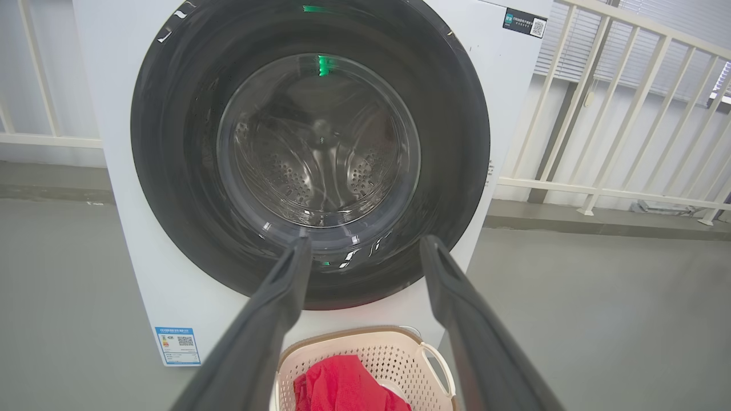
[request] Please report the distance between the lens and the spot at (x=119, y=392). (Unit: metres) Round it. Digits only.
[reply] 0.50
[request] Camera-to-spot at (x=551, y=311) range in metres? Round it. Digits only.
[reply] 0.89
[request] Need depth of the spot at (x=588, y=55) from the camera. (Unit: metres) Round it. Digits only.
[reply] 1.22
[request] distance from camera to the spot at (x=609, y=111) in metres? Round it. Digits only.
[reply] 1.34
[request] Say which is more distant from the camera: the spot at (x=642, y=248) or the spot at (x=370, y=230).
[reply] spot at (x=642, y=248)
[request] how far the spot at (x=588, y=55) from the spot at (x=370, y=230)
(Unit: metres) Round it. Digits only.
[reply] 1.43
[request] How far off is the spot at (x=119, y=392) from the spot at (x=609, y=111) in metres? Round it. Digits only.
[reply] 2.05
[request] The spot at (x=127, y=268) — depth in metres? Round it. Digits only.
[reply] 0.81
